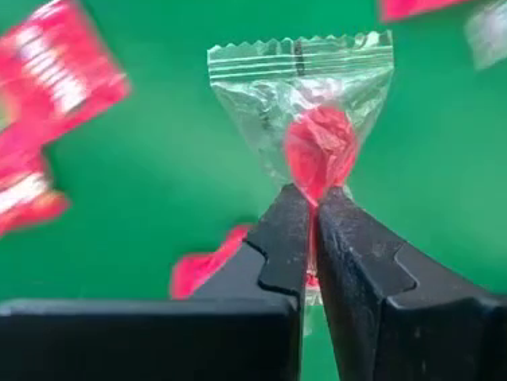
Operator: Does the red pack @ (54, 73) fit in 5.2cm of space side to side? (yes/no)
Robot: No.
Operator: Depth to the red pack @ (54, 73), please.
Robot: About 11.4in from the camera.
